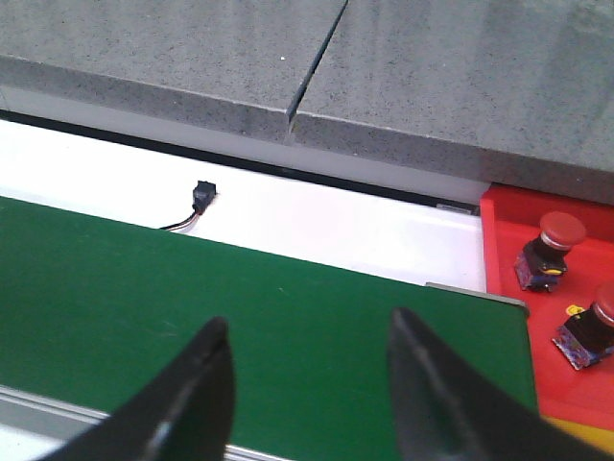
[request] Hooking the red tray at pixel (570, 394) and towing it leftward across the picture would take it which way, away from the centre or toward the centre?
1: toward the centre
2: away from the centre
[reply] 1
[request] To slide the red tray at pixel (570, 394) to the nearest side edge of the photo, which way should it move, left or right?
1: left
2: right
[reply] 2
[request] The red button at pixel (563, 228) should sit in the middle of the final image. Adding canvas is not allowed, only trimming: which side, right or left?
1: right
2: left
[reply] 2
